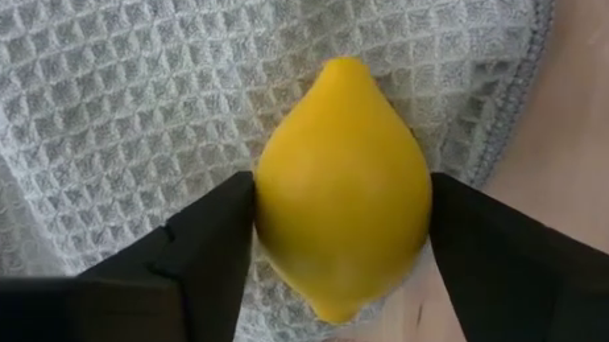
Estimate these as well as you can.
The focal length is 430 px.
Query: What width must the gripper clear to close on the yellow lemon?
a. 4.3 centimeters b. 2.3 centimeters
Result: a
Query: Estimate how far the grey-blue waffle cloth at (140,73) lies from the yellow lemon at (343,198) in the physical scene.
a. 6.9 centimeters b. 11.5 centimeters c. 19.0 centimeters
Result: a
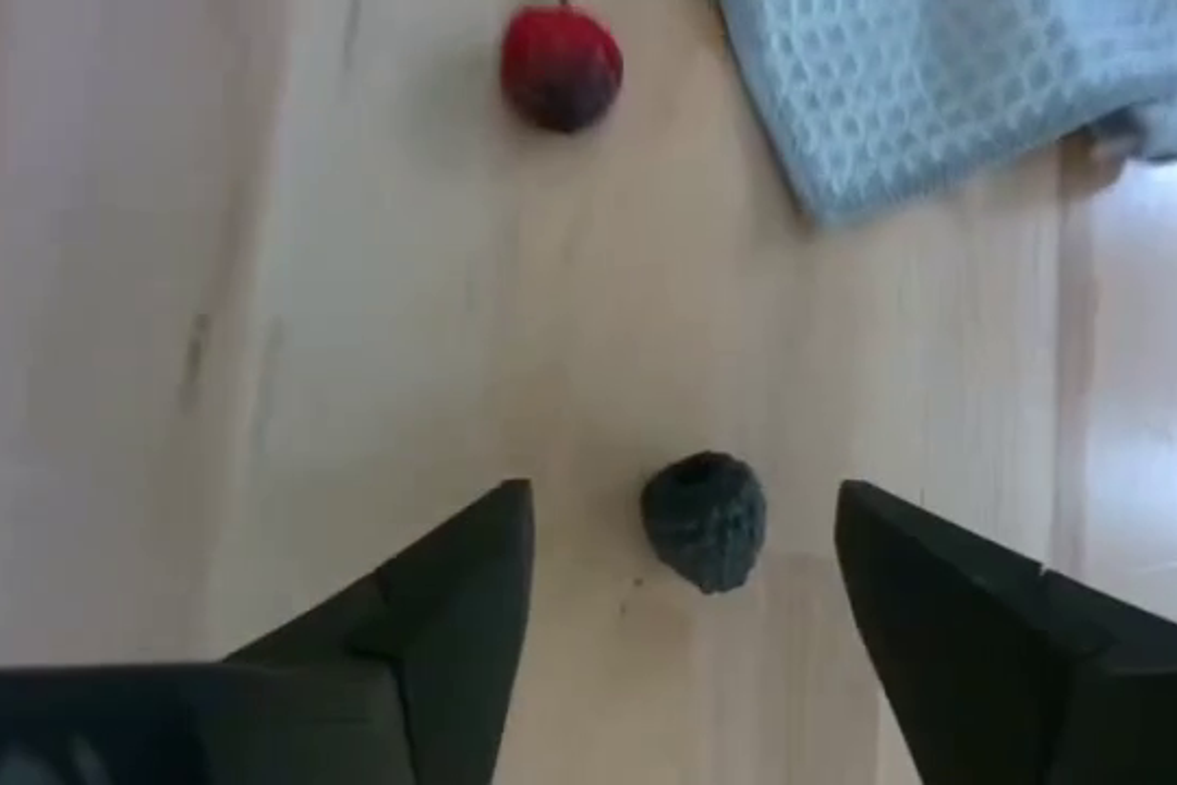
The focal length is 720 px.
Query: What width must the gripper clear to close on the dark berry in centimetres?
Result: 2.4 centimeters
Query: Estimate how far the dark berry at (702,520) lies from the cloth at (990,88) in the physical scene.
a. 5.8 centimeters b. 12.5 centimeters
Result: b
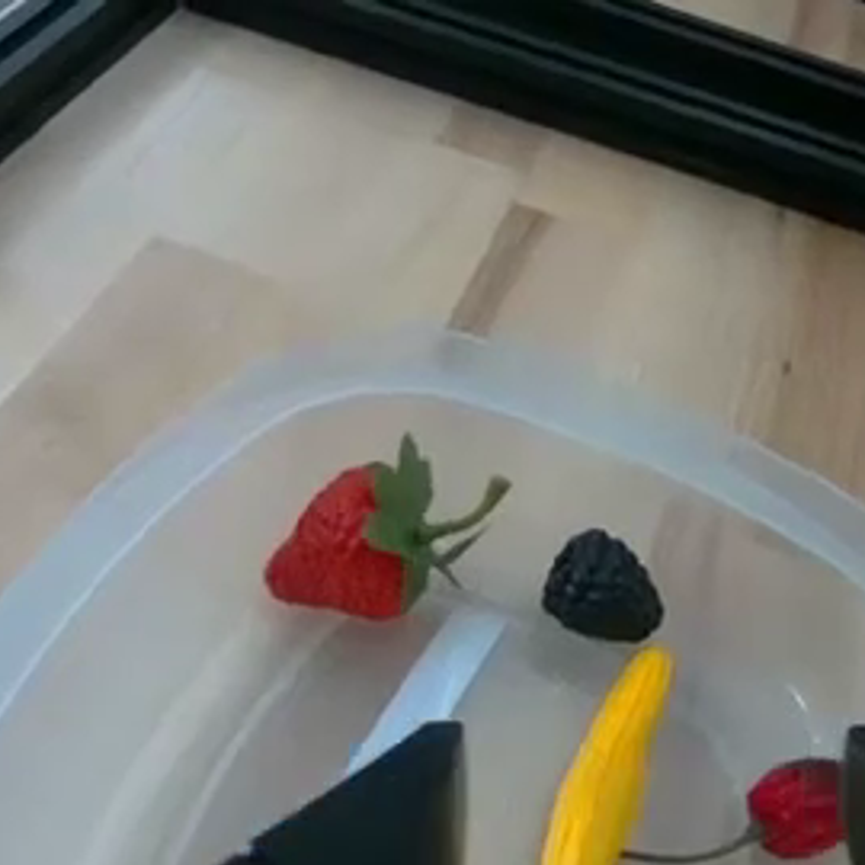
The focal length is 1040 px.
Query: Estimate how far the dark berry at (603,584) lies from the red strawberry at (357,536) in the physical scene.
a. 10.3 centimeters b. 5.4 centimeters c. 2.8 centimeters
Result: b
